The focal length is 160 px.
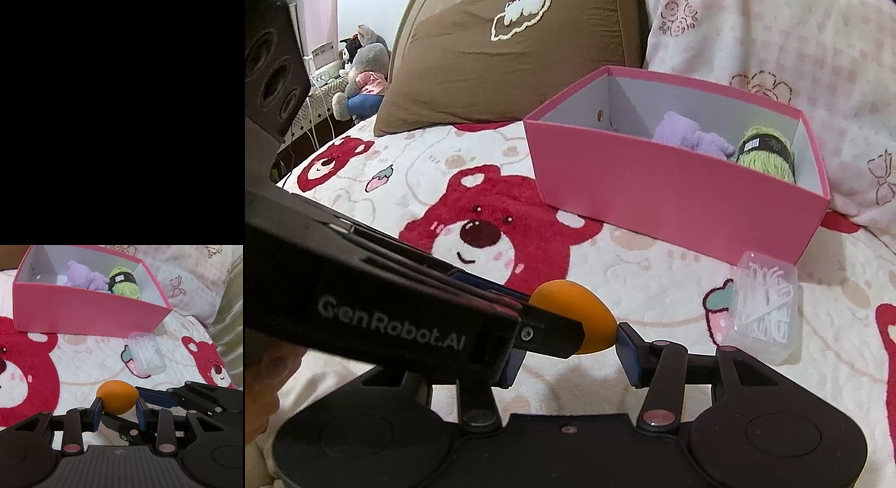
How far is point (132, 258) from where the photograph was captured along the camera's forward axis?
35.4 centimetres

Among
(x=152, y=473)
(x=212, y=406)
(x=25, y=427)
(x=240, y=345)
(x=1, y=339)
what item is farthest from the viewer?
(x=240, y=345)

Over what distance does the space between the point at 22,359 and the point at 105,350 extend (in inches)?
6.03

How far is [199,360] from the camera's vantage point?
42.4 centimetres

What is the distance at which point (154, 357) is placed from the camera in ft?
1.05

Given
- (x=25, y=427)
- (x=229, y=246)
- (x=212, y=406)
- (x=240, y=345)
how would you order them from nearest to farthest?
(x=25, y=427) < (x=212, y=406) < (x=229, y=246) < (x=240, y=345)

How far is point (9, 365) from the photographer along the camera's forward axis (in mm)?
207

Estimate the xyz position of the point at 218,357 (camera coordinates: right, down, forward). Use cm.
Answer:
(33.0, -3.0, 48.2)

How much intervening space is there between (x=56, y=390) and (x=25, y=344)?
3.82 inches

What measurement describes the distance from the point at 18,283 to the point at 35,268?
0.21 m

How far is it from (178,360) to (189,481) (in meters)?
0.37

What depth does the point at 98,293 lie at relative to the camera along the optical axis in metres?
0.22

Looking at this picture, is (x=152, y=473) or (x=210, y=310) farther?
(x=210, y=310)

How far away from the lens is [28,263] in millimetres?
240

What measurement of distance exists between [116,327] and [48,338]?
12.9cm

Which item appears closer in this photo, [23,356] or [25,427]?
[25,427]

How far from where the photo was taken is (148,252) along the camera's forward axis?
372 millimetres

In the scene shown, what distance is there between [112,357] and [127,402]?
16.1 cm

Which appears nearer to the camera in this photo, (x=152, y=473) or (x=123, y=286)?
(x=152, y=473)

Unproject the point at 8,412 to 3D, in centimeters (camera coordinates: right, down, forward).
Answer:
(-15.6, 6.4, 17.7)

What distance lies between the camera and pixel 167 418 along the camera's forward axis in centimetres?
8.7

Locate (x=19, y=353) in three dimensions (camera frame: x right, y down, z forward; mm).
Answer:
(-165, -20, 224)

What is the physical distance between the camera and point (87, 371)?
0.887ft
